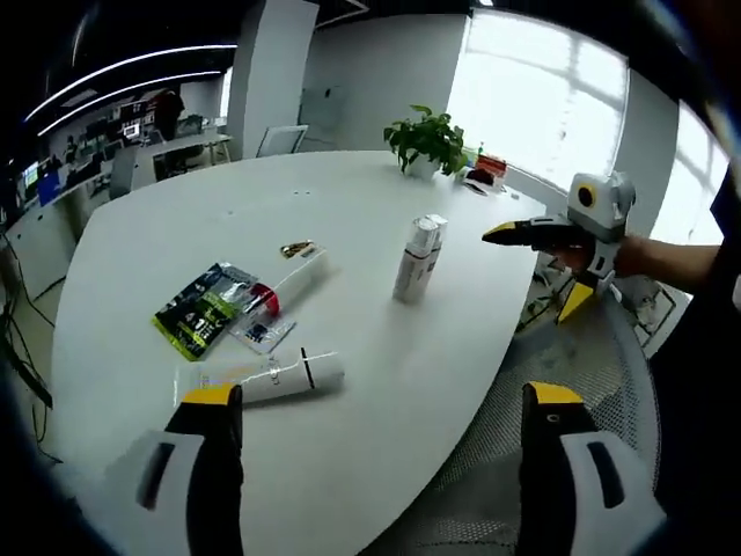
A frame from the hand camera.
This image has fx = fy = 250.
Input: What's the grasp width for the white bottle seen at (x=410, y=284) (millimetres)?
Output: I'd put it at 36 mm.
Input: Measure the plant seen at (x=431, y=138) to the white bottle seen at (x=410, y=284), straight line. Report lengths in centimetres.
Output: It's about 82 cm.
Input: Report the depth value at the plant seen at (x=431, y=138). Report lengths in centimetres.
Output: Close to 88 cm.
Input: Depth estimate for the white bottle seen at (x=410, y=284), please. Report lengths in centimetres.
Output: About 33 cm from the camera.
